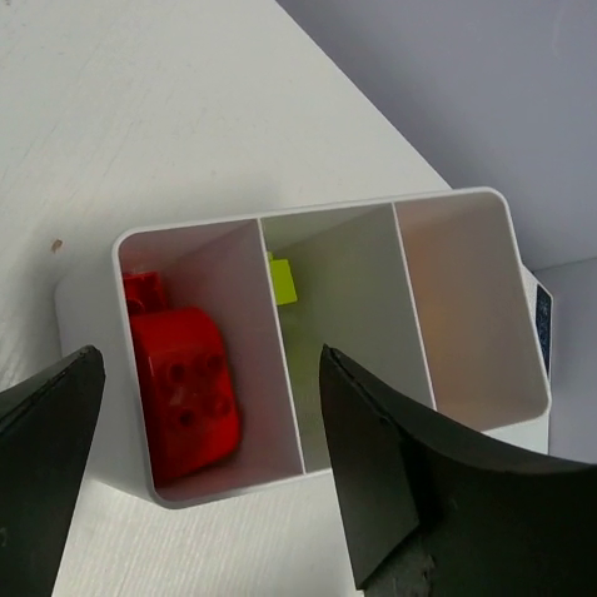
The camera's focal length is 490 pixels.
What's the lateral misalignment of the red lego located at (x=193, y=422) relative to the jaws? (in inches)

left 0.3

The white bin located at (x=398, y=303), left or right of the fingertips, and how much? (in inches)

right 2.8

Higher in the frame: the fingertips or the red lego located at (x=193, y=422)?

The fingertips

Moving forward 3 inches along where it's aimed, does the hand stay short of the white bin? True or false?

False

